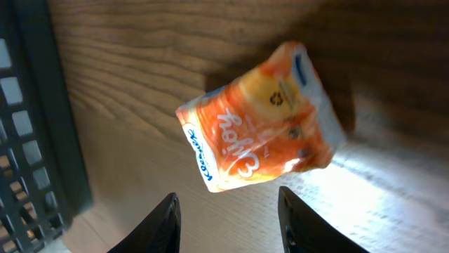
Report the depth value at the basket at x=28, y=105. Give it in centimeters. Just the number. 24.3
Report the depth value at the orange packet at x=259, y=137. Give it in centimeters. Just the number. 8.9
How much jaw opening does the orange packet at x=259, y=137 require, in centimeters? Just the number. 4.2
